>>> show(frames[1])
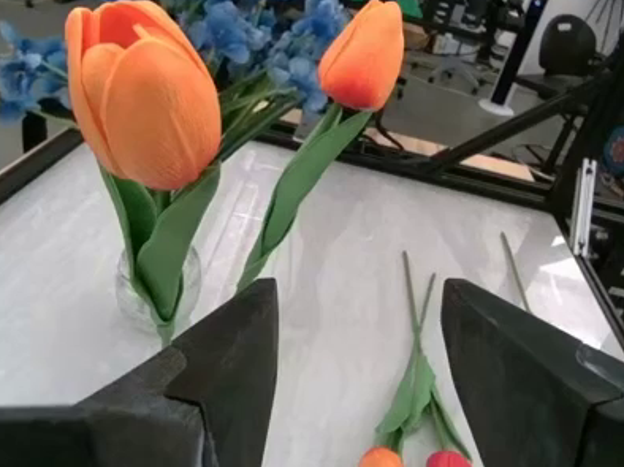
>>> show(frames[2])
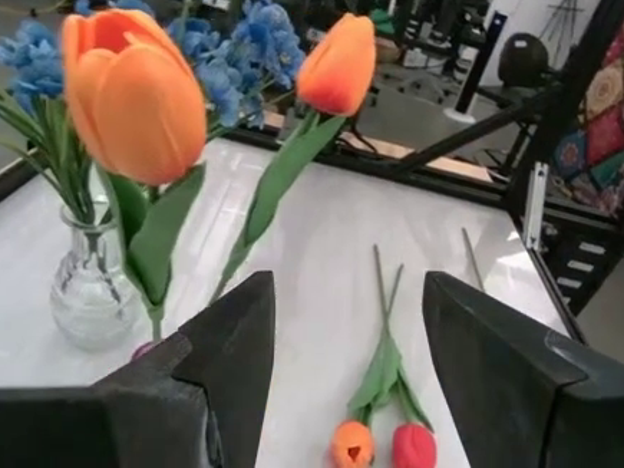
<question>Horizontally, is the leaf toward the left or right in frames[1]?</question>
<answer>left</answer>
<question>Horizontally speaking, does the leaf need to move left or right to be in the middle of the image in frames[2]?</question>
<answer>right</answer>
